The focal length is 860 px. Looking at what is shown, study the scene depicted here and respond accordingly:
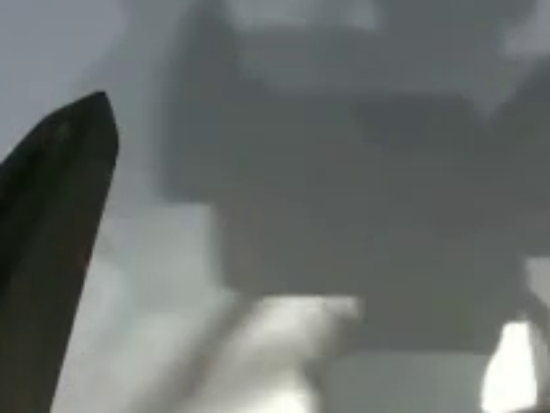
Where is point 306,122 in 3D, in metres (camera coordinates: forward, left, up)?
(0.197, -0.007, 0.019)

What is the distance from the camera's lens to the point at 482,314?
192 mm

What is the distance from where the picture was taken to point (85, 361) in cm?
20.6

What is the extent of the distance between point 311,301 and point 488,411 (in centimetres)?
4.6

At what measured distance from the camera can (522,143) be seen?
0.621 ft

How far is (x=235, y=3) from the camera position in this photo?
19.9cm

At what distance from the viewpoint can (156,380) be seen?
0.667 feet

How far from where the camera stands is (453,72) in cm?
19.1

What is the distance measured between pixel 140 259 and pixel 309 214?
0.130 feet

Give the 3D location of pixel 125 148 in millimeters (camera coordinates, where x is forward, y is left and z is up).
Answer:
(204, 34, 13)

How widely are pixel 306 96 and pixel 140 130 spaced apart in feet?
0.127

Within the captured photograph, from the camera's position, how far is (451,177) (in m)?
0.192

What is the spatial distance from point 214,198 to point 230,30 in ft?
0.126

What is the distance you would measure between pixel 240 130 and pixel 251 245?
1.03 inches

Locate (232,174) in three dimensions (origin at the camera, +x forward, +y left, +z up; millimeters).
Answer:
(200, 9, 7)

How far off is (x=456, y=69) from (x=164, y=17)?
0.221 feet

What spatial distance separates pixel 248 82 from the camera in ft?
0.654

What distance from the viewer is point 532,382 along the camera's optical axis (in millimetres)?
191
